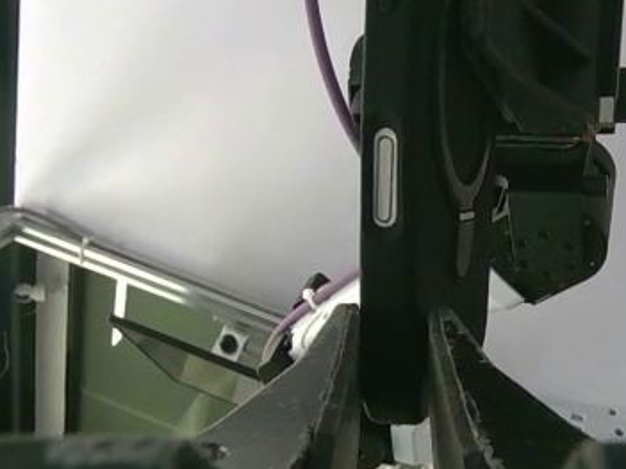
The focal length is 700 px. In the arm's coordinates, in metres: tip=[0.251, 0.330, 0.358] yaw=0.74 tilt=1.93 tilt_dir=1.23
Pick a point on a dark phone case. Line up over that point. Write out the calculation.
Dark phone case: pixel (425, 263)
Going straight down, the gripper lands at: (394, 316)
Error right in the picture ~ 0.014 m
Error up in the picture ~ 0.003 m
Picture right, in the arm's axes = (cos(yaw), sin(yaw)) = (cos(0.74), sin(0.74)) = (0.738, 0.674)
Picture up, in the arm's axes = (-sin(yaw), cos(yaw)) = (-0.674, 0.738)
Move = error right * picture right + error up * picture up = 0.014 * (0.738, 0.674) + 0.003 * (-0.674, 0.738) = (0.008, 0.012) m
New position = tip + move = (0.251, 0.330) + (0.008, 0.012) = (0.259, 0.342) m
Length of the move = sqrt(0.008**2 + 0.012**2) = 0.014 m
Lined up before moving (within 0.02 m)? 0.014 < 0.02, so yes
